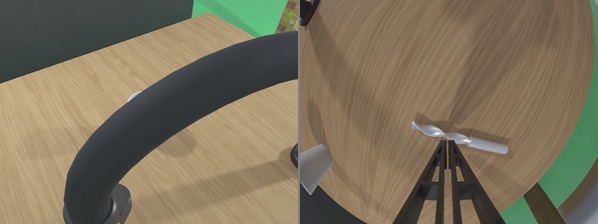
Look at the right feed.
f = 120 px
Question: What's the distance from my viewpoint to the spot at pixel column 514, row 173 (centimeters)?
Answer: 14.5 centimeters.

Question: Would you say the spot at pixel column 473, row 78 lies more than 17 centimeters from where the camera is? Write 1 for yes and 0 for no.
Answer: 0

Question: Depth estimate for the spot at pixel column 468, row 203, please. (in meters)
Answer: 0.163 meters.

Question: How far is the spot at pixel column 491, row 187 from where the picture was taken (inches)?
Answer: 6.0 inches.

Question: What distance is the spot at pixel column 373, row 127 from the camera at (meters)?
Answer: 0.126 meters.

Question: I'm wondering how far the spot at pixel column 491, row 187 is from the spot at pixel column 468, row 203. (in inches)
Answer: 2.2 inches.

